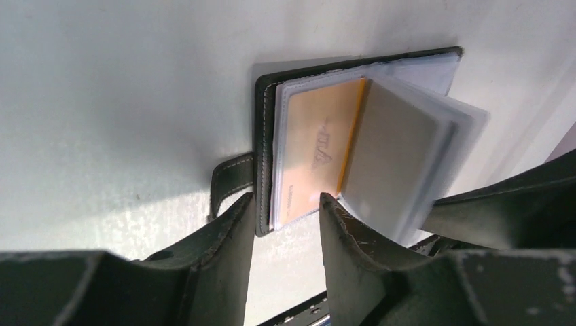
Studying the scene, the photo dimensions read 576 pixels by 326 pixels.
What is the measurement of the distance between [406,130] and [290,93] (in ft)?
0.197

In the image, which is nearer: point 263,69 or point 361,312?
point 361,312

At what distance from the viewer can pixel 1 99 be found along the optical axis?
0.086 metres

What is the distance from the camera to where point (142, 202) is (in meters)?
0.132

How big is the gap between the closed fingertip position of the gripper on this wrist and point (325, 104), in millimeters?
53

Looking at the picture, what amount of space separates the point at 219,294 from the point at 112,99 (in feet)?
0.255

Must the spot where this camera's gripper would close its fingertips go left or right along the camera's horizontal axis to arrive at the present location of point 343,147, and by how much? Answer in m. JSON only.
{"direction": "right", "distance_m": 0.034}

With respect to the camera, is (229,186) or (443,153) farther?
(229,186)

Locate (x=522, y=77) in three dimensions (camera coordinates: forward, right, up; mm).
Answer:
(294, 238, 88)

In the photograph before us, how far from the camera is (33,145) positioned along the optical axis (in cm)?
9.7

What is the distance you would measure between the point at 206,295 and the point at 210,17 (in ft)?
0.306

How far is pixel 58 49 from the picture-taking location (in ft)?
0.287

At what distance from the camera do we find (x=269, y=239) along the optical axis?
0.203 meters

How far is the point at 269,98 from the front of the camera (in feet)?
0.428

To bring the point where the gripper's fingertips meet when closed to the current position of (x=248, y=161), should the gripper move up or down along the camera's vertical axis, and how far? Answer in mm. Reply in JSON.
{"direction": "up", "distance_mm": 19}

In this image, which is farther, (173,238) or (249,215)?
(173,238)

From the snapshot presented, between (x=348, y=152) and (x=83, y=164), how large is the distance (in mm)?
136

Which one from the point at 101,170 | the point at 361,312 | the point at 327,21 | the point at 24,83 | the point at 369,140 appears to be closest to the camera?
the point at 361,312

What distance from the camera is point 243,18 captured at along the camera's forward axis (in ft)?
0.369

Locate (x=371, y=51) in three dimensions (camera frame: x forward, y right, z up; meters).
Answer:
(0.159, 0.045, 0.062)

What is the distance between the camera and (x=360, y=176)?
0.182 meters

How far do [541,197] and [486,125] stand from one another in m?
0.191

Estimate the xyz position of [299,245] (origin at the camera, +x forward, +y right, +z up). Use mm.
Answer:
(231, 8, -64)

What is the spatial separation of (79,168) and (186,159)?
40 mm

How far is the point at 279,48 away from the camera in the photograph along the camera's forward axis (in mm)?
128

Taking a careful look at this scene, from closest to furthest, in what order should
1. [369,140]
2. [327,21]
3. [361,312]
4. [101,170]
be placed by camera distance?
[361,312], [101,170], [327,21], [369,140]

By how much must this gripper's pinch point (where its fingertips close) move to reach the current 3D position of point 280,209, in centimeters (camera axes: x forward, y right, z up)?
(2.6, -0.4, -0.9)
